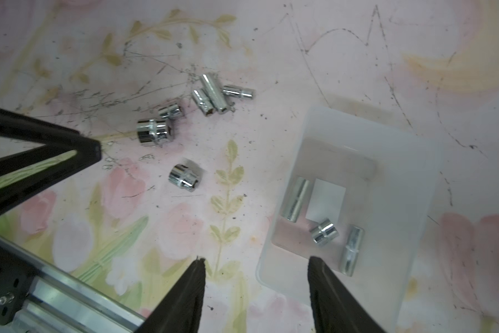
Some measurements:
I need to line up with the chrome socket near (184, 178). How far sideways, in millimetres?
Left 83 millimetres

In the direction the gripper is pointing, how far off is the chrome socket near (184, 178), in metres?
Roughly 0.122 metres

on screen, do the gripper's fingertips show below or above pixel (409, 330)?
Above

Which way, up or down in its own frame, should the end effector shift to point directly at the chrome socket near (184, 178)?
Down

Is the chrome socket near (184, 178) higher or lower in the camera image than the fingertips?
Higher

